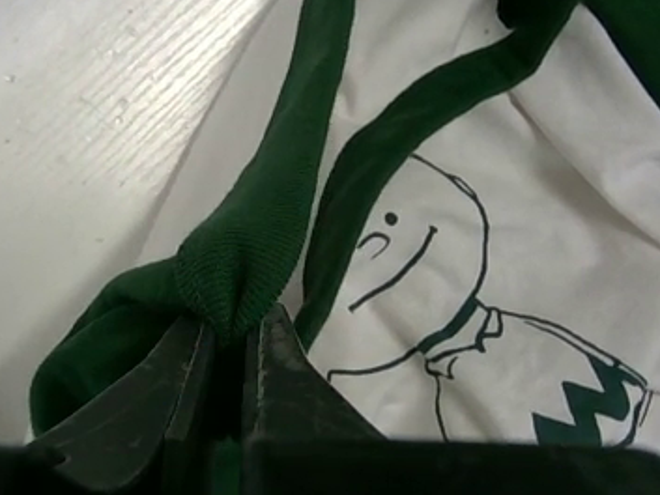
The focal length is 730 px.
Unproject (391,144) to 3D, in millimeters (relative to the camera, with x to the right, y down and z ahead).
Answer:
(21, -35, 253)

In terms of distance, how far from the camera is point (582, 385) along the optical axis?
261 mm

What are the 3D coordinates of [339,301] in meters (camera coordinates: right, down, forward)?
(0.003, 0.020, 0.271)

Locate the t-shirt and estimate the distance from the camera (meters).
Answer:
(533,247), 0.281 meters

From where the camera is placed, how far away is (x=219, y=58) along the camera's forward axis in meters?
0.260

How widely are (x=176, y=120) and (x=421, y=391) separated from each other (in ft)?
0.432

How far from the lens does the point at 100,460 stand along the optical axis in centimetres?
7.1

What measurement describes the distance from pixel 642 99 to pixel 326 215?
0.128m

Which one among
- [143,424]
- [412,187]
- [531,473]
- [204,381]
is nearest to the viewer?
[531,473]

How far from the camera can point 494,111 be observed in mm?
276

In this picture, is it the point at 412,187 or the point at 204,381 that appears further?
the point at 412,187

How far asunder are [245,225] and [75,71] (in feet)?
0.465

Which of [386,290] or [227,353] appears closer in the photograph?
[227,353]

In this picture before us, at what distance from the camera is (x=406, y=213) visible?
27.1 cm

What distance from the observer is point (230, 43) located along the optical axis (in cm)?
26.1

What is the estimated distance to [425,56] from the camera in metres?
0.257

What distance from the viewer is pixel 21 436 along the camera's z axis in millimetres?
246

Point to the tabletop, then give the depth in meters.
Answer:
[30, 25], 0.239 meters

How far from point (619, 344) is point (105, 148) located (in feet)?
0.635
